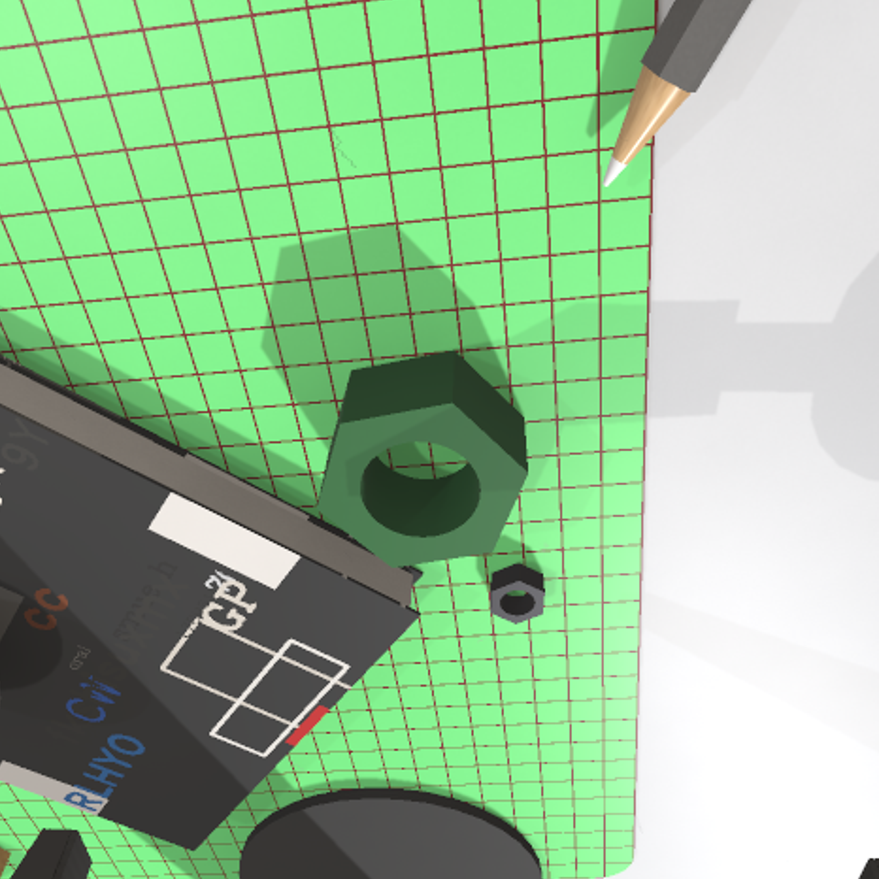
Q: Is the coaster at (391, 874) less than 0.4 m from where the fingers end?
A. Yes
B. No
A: A
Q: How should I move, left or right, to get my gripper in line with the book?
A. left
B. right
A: A
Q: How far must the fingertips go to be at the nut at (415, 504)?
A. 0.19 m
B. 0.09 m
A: B
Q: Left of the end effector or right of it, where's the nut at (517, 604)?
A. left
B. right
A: B
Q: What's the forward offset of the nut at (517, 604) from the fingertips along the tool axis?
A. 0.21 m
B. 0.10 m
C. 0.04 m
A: B
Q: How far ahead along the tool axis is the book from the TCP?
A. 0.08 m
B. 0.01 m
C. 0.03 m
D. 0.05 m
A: A
